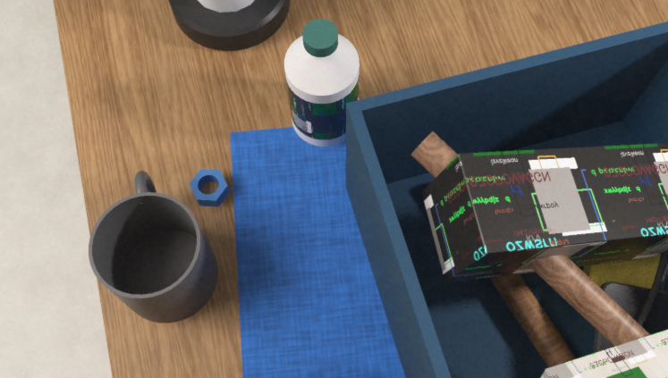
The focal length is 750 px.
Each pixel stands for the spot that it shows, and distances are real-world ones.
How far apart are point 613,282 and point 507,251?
16.7 centimetres

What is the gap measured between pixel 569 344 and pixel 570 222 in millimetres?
184

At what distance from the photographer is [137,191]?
2.134 ft

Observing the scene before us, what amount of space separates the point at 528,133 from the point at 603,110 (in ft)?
0.249

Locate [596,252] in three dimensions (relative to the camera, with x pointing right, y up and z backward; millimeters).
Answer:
(202, -49, -571)

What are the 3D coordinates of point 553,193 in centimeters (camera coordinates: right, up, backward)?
(16.0, -0.3, -54.4)

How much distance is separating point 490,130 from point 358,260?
6.81 inches

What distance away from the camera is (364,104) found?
1.903ft

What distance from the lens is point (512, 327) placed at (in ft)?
2.231

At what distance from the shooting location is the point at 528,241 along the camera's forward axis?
52.0 centimetres

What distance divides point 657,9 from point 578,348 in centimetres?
39.2

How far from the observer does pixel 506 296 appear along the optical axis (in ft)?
2.204

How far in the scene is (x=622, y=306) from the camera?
62.3 centimetres

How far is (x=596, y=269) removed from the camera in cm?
65.9

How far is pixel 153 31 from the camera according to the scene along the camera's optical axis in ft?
2.654

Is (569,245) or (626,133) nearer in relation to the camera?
(569,245)

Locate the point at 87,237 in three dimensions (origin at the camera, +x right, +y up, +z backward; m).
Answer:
(-0.456, -0.089, -1.395)

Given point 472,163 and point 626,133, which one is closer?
point 472,163

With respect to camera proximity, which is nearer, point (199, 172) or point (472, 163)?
point (472, 163)

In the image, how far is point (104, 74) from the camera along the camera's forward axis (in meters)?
0.790

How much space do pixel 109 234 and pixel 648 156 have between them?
17.81 inches
